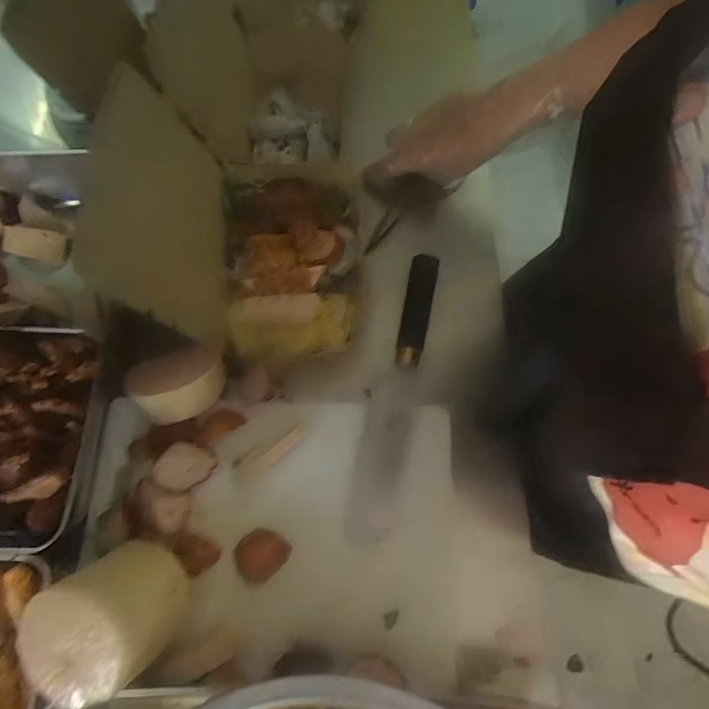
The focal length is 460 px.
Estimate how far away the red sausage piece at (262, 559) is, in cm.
41.5
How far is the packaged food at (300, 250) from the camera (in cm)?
49.4
